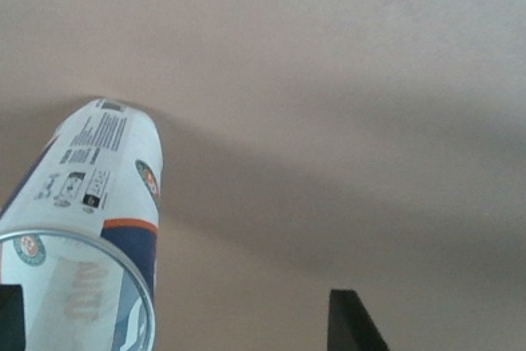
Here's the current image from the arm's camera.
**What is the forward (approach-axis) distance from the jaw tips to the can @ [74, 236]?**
3.3 centimeters or so.

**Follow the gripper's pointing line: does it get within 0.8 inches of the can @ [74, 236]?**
No.

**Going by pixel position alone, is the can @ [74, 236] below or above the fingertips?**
In the picture, the can @ [74, 236] is above the fingertips.

